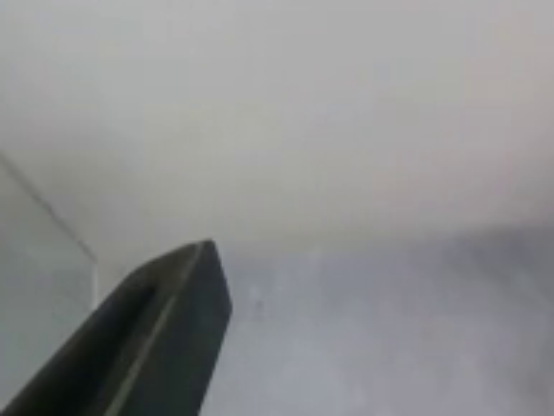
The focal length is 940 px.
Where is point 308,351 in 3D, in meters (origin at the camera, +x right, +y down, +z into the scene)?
(0.028, 0.120, 0.795)

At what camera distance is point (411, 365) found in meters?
0.781

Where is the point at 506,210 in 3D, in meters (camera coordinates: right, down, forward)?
(0.168, 0.001, 0.680)

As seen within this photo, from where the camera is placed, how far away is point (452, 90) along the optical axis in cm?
51.9

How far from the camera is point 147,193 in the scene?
0.628 metres

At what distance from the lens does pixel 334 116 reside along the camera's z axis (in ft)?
1.770

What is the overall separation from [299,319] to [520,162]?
0.273m

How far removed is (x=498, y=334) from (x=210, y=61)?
407mm

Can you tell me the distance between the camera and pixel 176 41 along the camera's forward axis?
468mm

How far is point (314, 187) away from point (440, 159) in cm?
8.5

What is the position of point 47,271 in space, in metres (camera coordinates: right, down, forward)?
(-0.157, 0.047, 0.726)

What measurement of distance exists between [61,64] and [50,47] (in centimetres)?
1.7

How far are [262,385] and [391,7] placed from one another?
42.1cm

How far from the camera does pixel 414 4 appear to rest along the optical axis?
446 mm

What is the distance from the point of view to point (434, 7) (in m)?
0.449

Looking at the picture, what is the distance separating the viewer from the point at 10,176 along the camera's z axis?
0.591 m

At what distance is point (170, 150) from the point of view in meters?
0.571

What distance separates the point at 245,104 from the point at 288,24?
76mm
